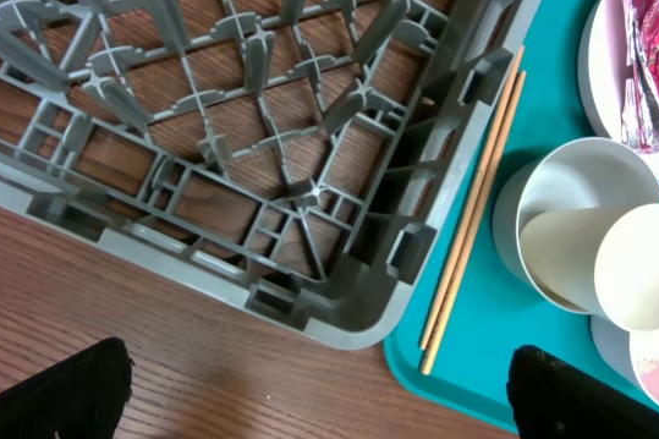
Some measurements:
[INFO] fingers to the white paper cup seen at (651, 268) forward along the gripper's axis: 12.2 centimetres.
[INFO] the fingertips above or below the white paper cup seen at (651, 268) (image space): Below.
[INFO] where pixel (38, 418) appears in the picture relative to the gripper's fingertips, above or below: Below.
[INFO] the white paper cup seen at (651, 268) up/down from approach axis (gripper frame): 5.3 centimetres down.
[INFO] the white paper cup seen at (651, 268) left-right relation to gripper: Right.
